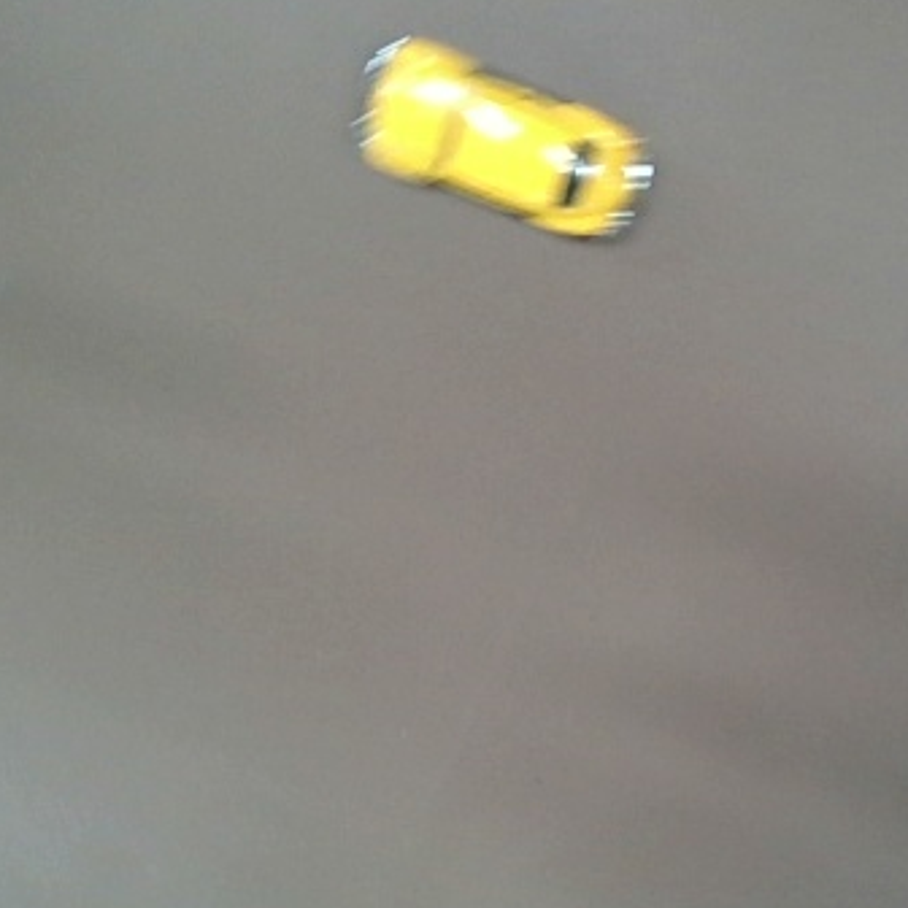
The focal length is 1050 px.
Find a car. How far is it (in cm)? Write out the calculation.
Pixel: (455, 125)
Edge pixels: (481, 202), (523, 85)
Size in the image = sqrt((523 - 481)^2 + (202 - 85)^2) = 124 px
Real size: about 4.5 cm
Distance from the camera = focal length * real size / size in the image = 1050 * 4.5 / 124 = 38.1 cm
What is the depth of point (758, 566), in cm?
48.1
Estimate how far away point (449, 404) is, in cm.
46.4
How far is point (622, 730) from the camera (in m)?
0.518
